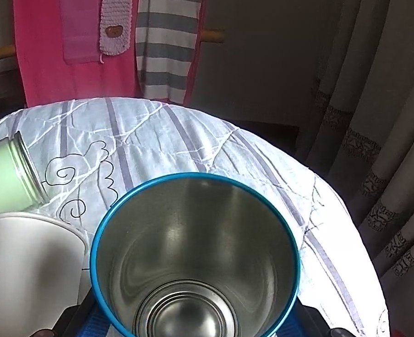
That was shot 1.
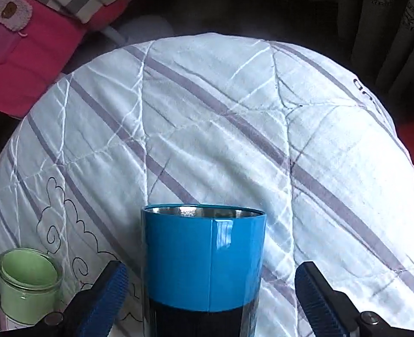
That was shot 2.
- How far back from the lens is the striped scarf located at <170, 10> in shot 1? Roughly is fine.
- 81 centimeters
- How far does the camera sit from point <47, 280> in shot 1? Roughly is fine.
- 12 centimeters
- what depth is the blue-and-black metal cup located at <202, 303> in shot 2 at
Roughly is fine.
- 10 centimeters
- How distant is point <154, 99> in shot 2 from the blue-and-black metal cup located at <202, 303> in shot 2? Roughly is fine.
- 15 centimeters
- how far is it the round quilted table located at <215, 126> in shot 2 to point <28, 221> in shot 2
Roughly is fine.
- 23 centimeters
